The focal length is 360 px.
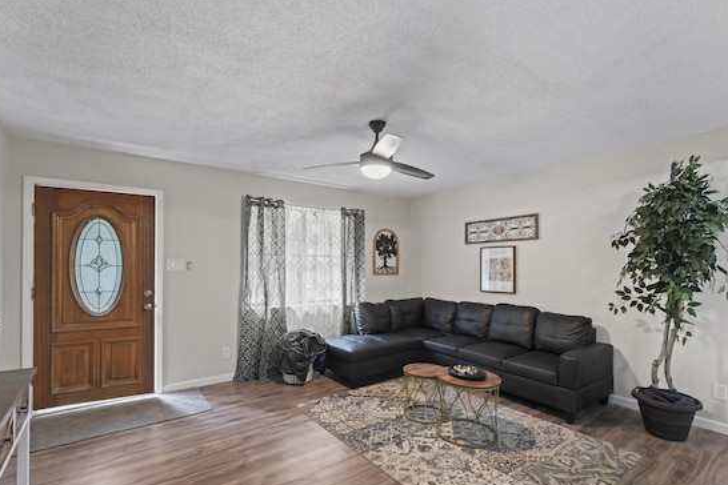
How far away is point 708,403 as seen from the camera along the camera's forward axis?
9.74 feet

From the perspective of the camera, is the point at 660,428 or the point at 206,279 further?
the point at 206,279

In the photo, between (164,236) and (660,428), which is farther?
(164,236)

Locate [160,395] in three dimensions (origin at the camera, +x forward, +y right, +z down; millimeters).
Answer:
(3744, -2139, 1612)

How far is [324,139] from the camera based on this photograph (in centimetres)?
330

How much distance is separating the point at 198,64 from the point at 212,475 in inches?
102

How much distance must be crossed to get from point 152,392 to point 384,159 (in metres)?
3.41

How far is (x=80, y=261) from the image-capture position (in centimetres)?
351

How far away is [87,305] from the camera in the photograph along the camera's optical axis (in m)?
3.51

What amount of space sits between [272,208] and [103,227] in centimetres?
174

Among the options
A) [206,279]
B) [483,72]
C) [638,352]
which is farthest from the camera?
[206,279]

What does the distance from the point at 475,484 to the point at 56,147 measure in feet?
14.7

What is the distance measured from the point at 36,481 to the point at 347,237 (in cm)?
381

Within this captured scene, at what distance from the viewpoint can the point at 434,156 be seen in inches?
150

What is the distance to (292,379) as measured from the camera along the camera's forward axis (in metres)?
4.07

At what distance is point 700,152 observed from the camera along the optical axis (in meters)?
3.11

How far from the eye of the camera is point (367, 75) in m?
2.21

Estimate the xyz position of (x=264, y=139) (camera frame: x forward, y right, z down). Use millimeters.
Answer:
(3317, -904, -937)

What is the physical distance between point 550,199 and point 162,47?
13.0 feet

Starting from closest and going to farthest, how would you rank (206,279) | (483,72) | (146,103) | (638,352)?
(483,72), (146,103), (638,352), (206,279)

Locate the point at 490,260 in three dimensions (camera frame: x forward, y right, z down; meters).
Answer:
(4.78, 1.69, 0.25)

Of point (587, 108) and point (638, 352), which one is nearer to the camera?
point (587, 108)

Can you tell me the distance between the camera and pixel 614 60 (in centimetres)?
204
